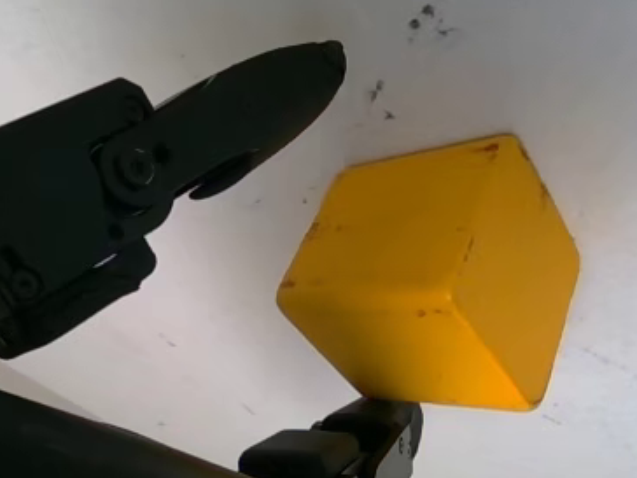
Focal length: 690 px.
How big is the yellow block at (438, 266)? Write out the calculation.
Real size ≈ 7.0 cm
Edges: (298, 254), (575, 278)
Apparent size = √((575 - 298)² + (278 - 254)²) = 278 px
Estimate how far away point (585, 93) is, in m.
0.140
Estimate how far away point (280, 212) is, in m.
0.225
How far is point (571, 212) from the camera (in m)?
0.167
